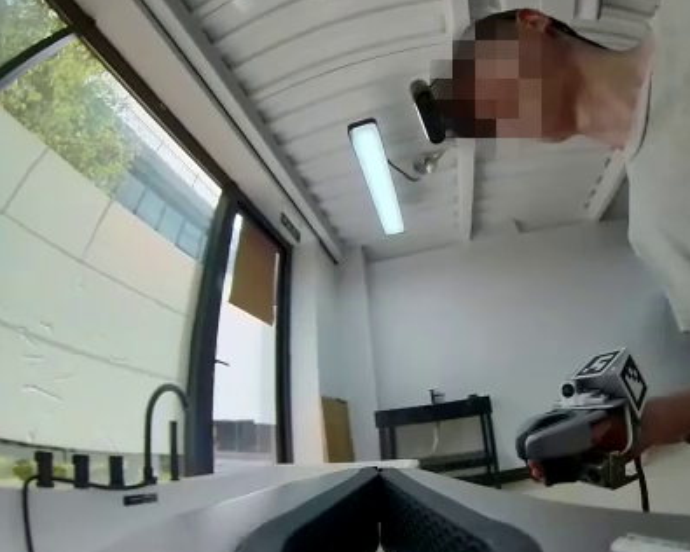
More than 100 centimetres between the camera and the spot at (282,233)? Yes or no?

yes

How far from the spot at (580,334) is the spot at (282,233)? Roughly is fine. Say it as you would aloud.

three hundred thirty-eight centimetres

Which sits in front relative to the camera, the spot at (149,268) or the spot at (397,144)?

the spot at (149,268)

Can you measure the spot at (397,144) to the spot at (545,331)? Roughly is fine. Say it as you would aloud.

two hundred forty centimetres

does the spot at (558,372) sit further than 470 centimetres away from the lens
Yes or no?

no

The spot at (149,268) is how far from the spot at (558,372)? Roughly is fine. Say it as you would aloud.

three hundred forty-seven centimetres

